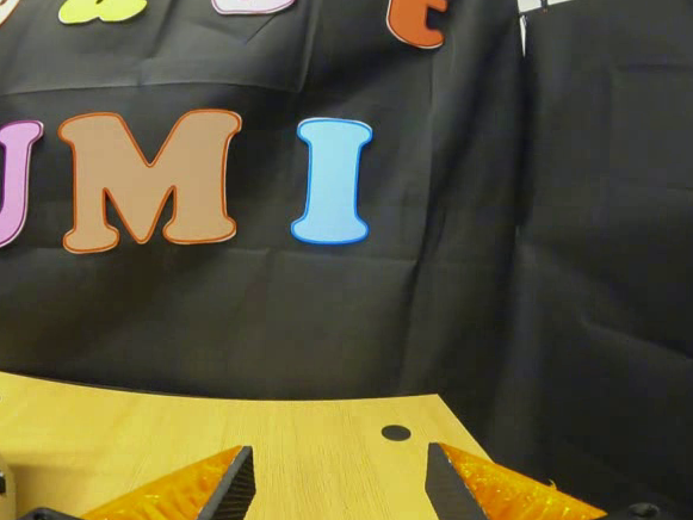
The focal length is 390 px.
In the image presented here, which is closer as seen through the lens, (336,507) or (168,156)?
(336,507)

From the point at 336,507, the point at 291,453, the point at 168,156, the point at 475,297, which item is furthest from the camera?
the point at 475,297

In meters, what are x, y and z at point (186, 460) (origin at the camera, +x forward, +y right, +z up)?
(0.448, -0.224, -0.311)

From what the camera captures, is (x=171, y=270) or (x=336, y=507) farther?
(x=171, y=270)

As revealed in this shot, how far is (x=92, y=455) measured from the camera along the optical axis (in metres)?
0.41

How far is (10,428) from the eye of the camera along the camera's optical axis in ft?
1.34

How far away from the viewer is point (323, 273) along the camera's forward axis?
28.65 inches

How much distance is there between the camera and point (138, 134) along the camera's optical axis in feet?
2.03

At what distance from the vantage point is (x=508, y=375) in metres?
0.81

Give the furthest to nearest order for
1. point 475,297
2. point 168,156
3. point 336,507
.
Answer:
point 475,297
point 168,156
point 336,507

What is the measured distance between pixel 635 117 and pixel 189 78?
0.84 m

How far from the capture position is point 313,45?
686 millimetres

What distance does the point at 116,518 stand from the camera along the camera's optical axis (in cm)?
7.1

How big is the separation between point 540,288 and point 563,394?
25.6 cm

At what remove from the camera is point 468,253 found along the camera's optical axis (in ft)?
2.60

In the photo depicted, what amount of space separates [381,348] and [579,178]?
0.57 m

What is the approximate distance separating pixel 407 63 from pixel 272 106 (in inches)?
12.22

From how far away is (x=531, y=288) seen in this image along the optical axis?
0.78 meters

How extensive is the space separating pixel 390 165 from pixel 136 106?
50.5 cm

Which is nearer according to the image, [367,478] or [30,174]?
[367,478]

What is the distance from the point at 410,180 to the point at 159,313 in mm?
554

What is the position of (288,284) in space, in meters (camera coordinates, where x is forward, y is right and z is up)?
(0.713, -0.106, -0.048)

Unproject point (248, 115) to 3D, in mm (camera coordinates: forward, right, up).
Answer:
(670, -174, 309)
